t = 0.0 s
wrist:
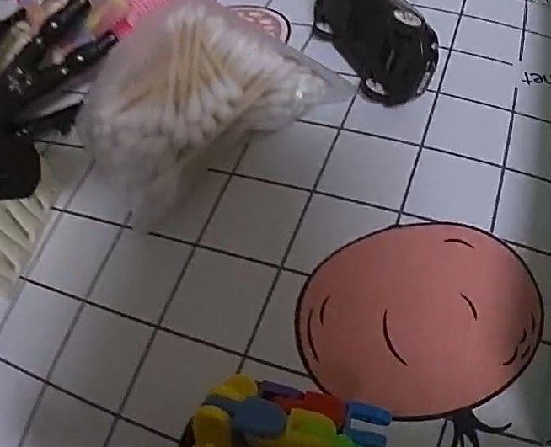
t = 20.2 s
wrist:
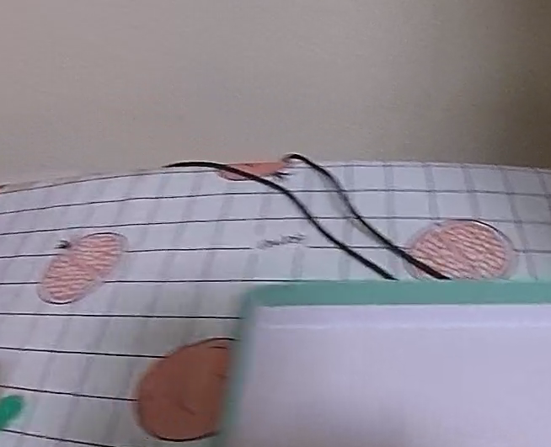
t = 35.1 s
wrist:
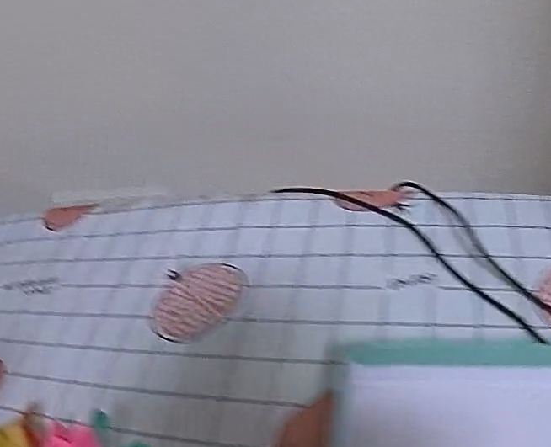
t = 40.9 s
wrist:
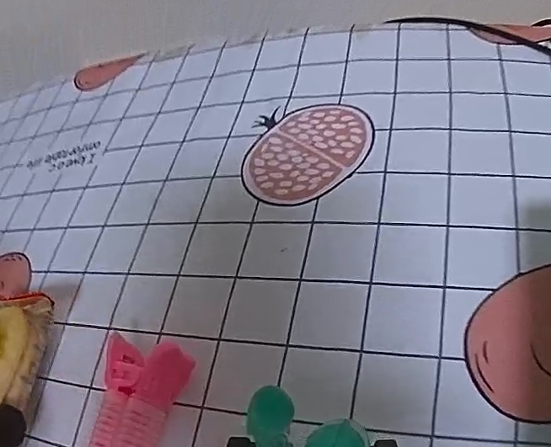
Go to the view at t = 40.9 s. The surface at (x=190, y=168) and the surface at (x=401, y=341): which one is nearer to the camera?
The surface at (x=401, y=341) is nearer.
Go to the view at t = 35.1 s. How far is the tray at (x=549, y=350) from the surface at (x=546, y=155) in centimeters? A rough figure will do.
Approximately 23 cm.
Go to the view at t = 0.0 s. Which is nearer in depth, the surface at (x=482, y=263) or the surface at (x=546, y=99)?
The surface at (x=482, y=263) is closest.
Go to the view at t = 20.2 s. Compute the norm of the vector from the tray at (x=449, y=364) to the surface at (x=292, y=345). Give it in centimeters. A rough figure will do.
Estimated: 8 cm.
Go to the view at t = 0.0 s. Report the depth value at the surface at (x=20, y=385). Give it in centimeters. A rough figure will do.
Looks like 15 cm.
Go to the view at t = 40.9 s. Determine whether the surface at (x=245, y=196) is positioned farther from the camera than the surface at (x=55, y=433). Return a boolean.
True
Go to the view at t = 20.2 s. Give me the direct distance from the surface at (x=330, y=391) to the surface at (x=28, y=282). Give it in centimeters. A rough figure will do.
24 cm or so.
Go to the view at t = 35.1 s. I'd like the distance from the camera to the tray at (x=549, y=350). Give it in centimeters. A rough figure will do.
Its depth is about 23 cm.
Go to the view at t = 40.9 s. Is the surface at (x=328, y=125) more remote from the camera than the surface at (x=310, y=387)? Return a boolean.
True
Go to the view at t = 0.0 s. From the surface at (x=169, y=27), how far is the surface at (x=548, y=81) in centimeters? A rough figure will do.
They're about 15 cm apart.
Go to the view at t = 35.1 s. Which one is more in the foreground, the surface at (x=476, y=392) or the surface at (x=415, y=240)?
The surface at (x=476, y=392), by the look of it.
